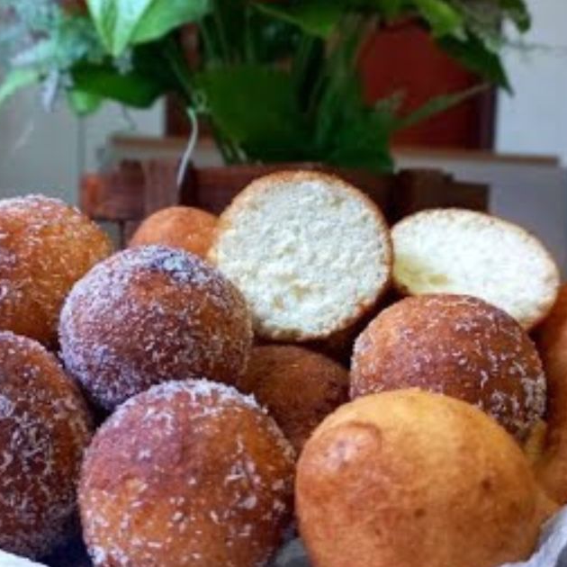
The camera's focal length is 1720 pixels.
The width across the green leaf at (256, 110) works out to 34mm.
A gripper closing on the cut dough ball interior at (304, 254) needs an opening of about 48mm.
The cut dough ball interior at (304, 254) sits 486mm from the camera.
